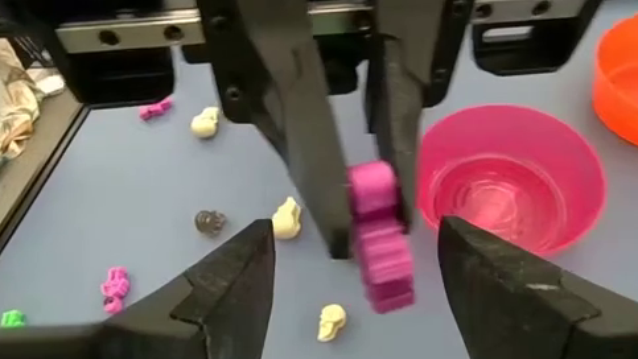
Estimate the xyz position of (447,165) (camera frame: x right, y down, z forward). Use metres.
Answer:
(0.099, -0.011, 0.336)

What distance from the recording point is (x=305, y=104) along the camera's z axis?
0.342 feet

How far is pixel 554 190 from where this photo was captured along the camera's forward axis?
0.31 metres

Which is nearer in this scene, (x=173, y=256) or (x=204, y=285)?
(x=204, y=285)

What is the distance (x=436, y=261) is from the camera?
0.30 m

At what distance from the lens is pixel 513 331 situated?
0.07m

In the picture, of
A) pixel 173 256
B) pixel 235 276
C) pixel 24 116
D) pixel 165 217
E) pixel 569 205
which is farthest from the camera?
pixel 24 116

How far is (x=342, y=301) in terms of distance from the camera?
300 mm

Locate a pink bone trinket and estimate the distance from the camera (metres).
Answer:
(377, 236), 0.099 metres

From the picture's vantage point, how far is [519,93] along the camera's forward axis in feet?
1.22

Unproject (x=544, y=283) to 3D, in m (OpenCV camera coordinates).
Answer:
(0.037, 0.017, 0.071)

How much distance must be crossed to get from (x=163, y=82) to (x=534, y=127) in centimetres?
25.8

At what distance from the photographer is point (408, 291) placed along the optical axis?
0.10 meters

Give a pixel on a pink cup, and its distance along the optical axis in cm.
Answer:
[511, 178], 32.3 cm

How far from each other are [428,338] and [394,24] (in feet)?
0.72

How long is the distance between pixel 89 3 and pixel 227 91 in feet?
0.16

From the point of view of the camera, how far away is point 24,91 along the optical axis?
2.16 metres

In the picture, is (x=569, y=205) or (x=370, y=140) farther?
(x=370, y=140)

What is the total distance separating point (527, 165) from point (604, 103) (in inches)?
2.97
